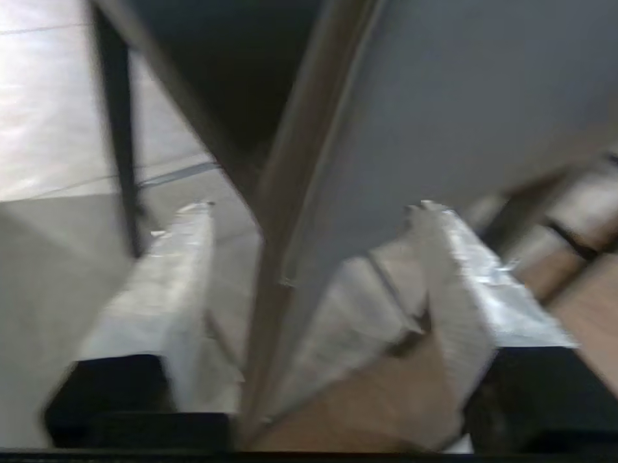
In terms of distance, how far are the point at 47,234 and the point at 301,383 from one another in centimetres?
56.0

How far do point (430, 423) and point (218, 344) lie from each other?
1.327ft

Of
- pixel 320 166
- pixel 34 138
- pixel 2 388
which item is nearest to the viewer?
pixel 320 166

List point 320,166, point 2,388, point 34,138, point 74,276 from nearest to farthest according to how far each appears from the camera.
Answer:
point 320,166 < point 2,388 < point 74,276 < point 34,138

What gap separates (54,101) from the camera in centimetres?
99.2

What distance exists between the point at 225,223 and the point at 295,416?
424 millimetres

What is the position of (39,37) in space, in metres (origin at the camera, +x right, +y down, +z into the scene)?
(-0.761, -0.549, 1.125)

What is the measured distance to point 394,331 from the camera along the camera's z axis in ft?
2.808

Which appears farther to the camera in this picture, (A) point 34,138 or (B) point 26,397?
(A) point 34,138

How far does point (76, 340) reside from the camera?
0.679 m

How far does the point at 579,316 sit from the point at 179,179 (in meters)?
0.974

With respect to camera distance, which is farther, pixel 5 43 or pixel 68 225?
pixel 5 43

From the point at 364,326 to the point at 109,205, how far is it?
58.5 cm

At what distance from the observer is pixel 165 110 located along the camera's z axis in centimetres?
107.6

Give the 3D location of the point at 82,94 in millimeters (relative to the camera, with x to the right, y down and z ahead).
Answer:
(-580, -351, 1031)

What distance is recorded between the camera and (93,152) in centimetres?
92.6

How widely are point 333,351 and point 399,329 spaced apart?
15.6cm

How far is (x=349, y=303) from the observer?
0.864 meters

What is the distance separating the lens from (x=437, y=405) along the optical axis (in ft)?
2.574

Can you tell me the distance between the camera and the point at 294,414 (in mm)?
703

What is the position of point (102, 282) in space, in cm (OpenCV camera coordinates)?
(-38.3, 9.5, 74.6)

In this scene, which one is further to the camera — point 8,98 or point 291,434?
point 8,98

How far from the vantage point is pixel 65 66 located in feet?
3.541
